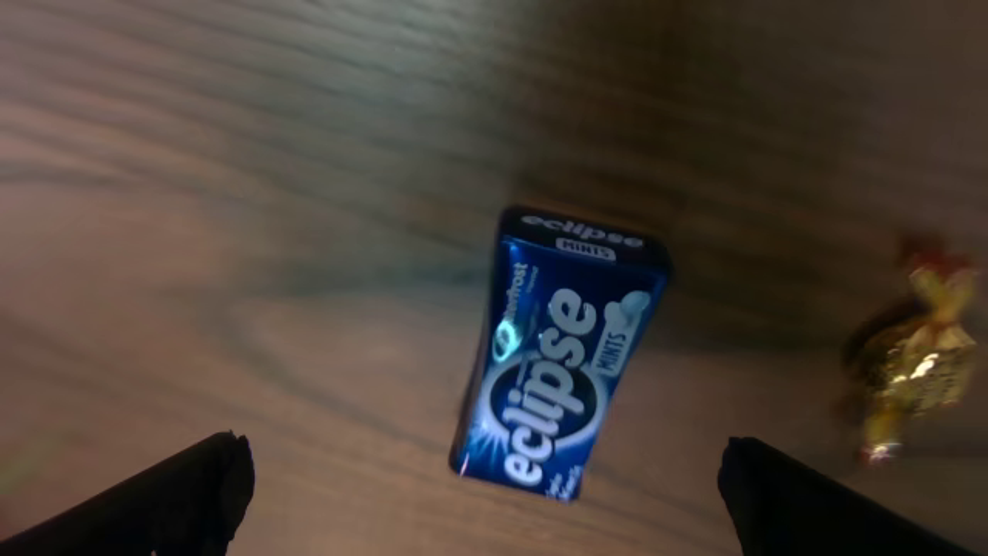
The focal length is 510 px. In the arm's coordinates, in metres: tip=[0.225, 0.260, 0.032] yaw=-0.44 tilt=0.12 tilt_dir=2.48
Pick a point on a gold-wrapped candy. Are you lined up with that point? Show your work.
Gold-wrapped candy: pixel (911, 355)
Going straight down, the gripper lands at: (508, 350)
Error right in the picture ~ 0.101 m
Error up in the picture ~ 0.002 m
Picture right, in the arm's axes = (cos(yaw), sin(yaw)) = (cos(-0.44), sin(-0.44)) = (0.905, -0.426)
Picture up, in the arm's axes = (-sin(yaw), cos(yaw)) = (0.426, 0.905)
Move = error right * picture right + error up * picture up = 0.101 * (0.905, -0.426) + 0.002 * (0.426, 0.905) = (0.092, -0.041) m
Goal = tip + move = (0.225, 0.260) + (0.092, -0.041) = (0.317, 0.219) m
Distance to move = sqrt(0.092**2 + (-0.041)**2) = 0.101 m
Lined up (within 0.02 m)? 0.101 >= 0.02, so no
